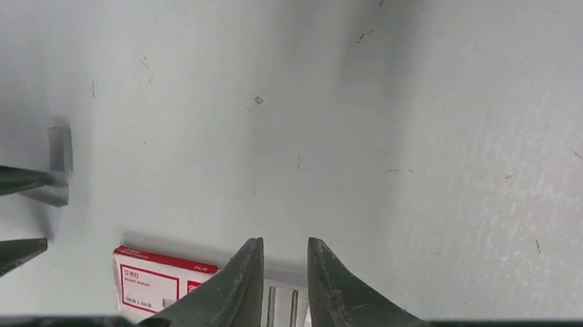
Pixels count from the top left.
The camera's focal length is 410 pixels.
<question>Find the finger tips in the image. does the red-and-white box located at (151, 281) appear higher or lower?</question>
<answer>The red-and-white box located at (151, 281) is lower in the image.</answer>
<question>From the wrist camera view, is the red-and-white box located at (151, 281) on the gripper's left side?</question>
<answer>Yes.</answer>
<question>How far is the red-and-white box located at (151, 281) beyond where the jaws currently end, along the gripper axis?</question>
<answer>To be level with the red-and-white box located at (151, 281), the gripper must still advance 0.034 m.</answer>
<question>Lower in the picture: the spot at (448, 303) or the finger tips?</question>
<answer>The spot at (448, 303) is lower in the picture.</answer>
